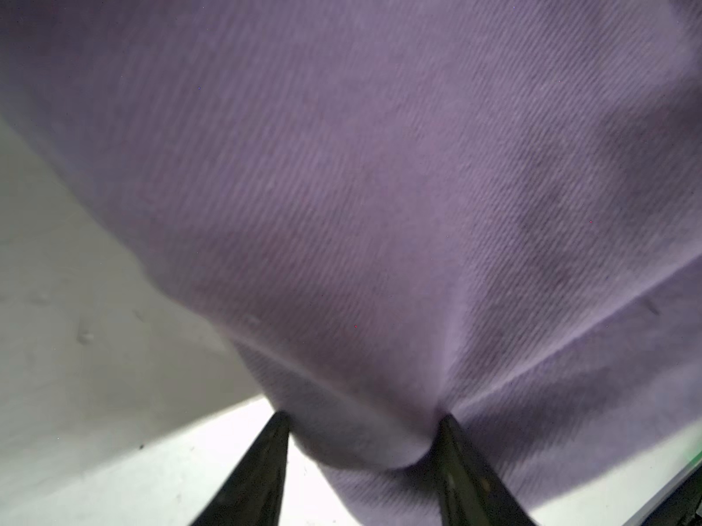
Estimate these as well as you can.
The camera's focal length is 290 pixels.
Which of these two is further from the camera: the surface at (187, 505), the surface at (27, 287)?
The surface at (187, 505).

How far is the surface at (317, 444) from me, looking through this camera?
9.6 centimeters.

How far away from the viewer does the surface at (124, 499) sit?
9.9 centimeters.

Less than 20 centimeters from the camera: is that where the surface at (223, 388) is? Answer yes or no.
Yes.

Compute the norm of the vector from the surface at (187, 505) to the surface at (317, 444).
5.5 centimeters.

I want to know how far the surface at (114, 464) is from the camera.
9.5 centimeters.

